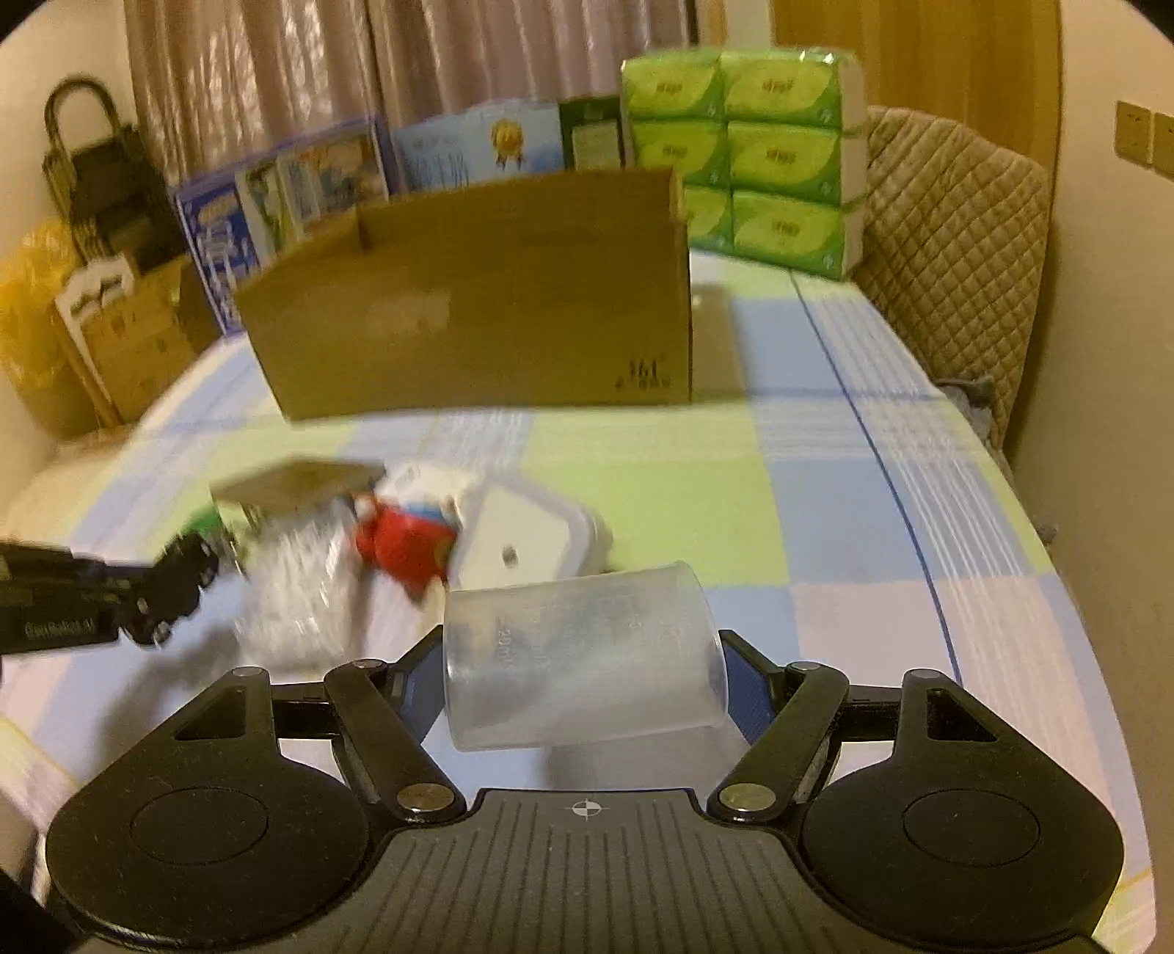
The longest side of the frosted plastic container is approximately 6 centimetres.
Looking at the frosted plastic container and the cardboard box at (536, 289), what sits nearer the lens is the frosted plastic container.
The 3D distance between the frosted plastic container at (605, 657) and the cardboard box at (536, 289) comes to 25 centimetres.
